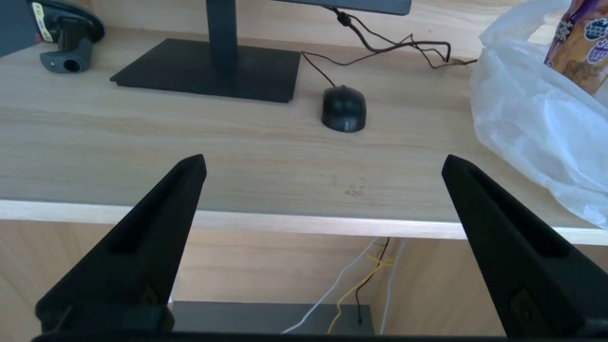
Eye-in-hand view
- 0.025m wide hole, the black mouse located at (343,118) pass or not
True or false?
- False
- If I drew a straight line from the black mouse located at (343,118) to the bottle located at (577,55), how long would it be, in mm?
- Around 239mm
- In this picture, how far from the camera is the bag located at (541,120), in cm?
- Around 25.5cm
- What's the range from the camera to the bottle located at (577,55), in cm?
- Around 30.5cm
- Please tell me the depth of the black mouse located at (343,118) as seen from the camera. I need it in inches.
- Around 12.8in
